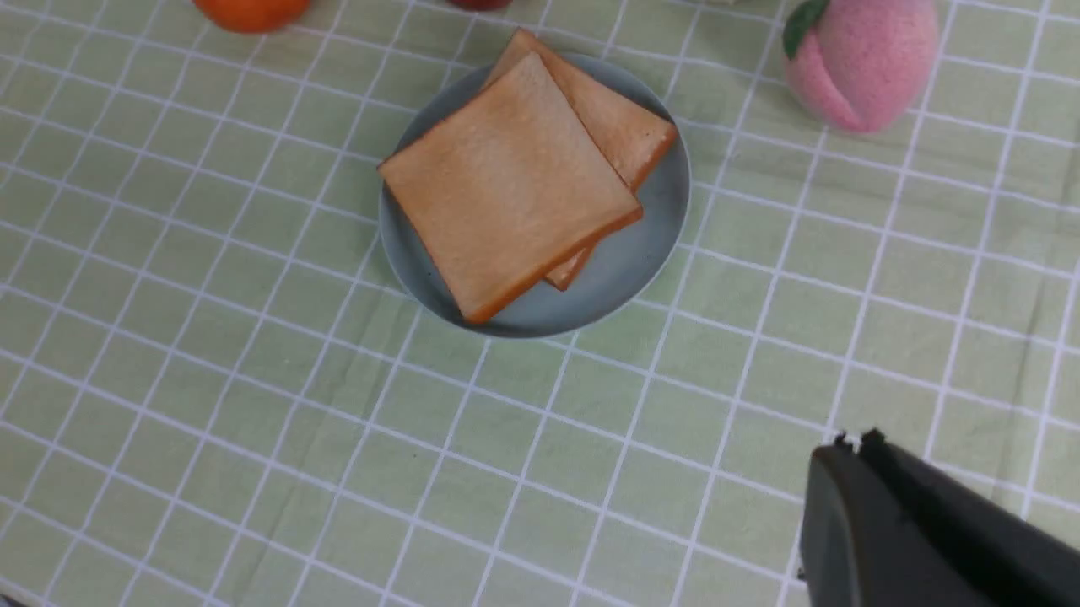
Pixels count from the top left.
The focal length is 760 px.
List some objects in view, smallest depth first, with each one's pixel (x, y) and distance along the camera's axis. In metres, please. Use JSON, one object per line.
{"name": "pink peach", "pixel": [856, 66], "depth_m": 0.383}
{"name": "bread slice", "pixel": [634, 139], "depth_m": 0.426}
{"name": "bread slice", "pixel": [501, 192], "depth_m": 0.427}
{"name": "gray plate", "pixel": [626, 261], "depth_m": 0.437}

